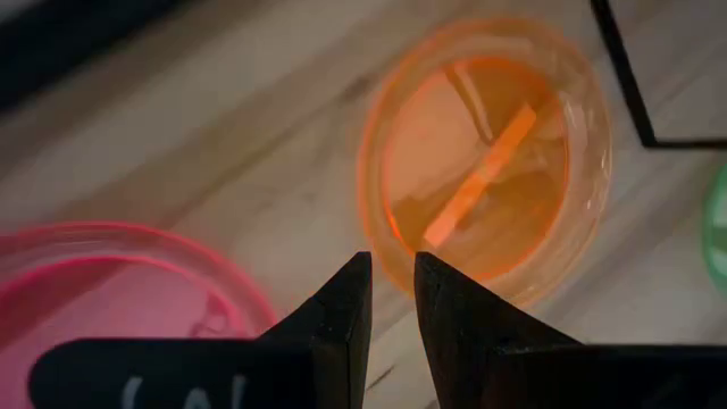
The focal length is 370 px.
[request] gripper-frame offset to the pink plate @ 101,297? Answer in inches. Answer in a sentence.
[reply] To land the fingertips on the pink plate @ 101,297, translate the gripper 4.7 inches left, 1.2 inches down and 1.3 inches forward.
[request] Give the two-axis move, ignoring depth, that centers the gripper on the orange plate @ 454,125. Answer in inches. Answer in a sentence.
[reply] Centering the claw on the orange plate @ 454,125 means moving it 1.4 inches right and 1.2 inches up.
